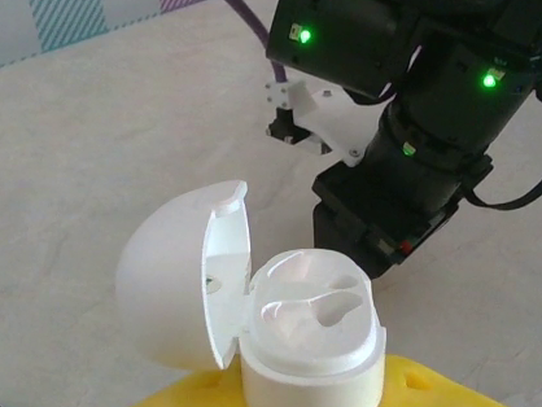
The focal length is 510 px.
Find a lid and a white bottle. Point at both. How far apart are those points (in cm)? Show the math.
Lid: pixel (176, 276), depth ≈ 6.3 cm
White bottle: pixel (310, 375), depth ≈ 6.4 cm
Gap across the image ≈ 2.1 cm
Depth gap = 6.4 − 6.3 = 0.1 cm
Total distance = √(gap across the image² + depth gap²) = √(2.1² + 0.1²) = 2.1 cm
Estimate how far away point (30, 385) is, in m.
0.293
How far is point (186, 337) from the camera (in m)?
0.064
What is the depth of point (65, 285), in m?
0.345
